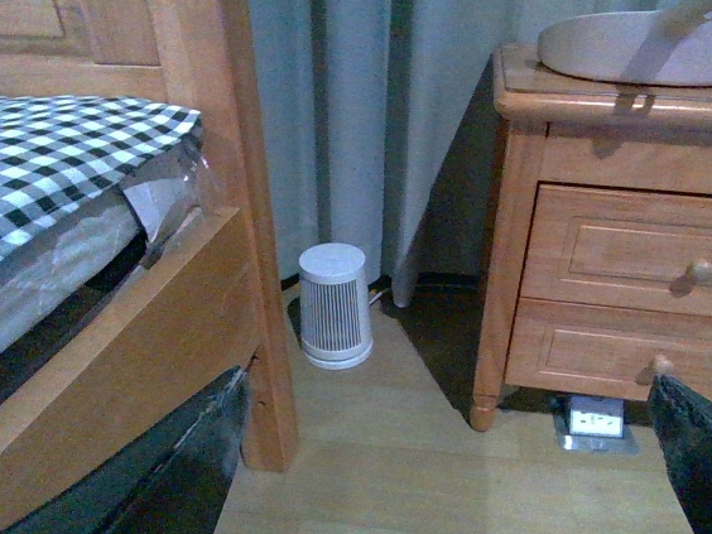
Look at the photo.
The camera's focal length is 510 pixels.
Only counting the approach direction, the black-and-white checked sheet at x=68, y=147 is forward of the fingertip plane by 24cm.
